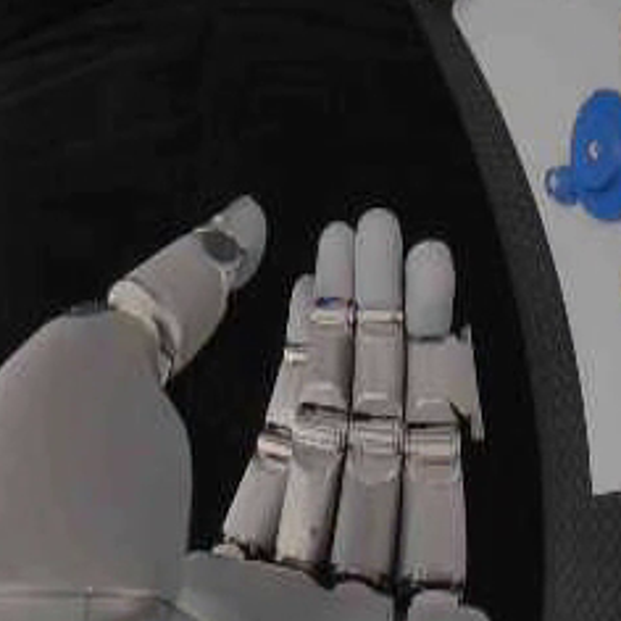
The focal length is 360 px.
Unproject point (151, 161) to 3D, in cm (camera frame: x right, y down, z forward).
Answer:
(-34.6, -28.0, 74.2)

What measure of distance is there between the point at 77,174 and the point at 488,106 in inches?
33.20

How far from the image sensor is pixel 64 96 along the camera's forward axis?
0.852 meters

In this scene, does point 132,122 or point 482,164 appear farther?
point 132,122

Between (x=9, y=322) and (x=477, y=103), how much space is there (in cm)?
85.3

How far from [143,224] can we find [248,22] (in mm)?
626

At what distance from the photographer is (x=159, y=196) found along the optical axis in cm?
70.6

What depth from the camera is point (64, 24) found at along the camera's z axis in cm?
101.1

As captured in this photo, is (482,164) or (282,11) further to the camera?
(282,11)

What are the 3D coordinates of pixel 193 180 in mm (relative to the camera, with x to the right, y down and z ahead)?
(-238, -225, 721)

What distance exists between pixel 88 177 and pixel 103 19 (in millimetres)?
669

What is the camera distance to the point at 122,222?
0.680 metres

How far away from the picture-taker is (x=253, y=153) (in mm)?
744

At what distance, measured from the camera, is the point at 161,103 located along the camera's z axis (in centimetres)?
81.4

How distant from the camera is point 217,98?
81.4 centimetres

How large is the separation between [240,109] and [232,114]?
0.022 m

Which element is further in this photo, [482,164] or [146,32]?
[146,32]

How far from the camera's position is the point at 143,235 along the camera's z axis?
668 mm

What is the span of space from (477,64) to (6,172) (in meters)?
1.094

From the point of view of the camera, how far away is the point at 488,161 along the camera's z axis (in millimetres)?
348

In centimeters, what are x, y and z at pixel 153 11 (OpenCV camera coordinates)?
(-46.3, -82.4, 98.9)
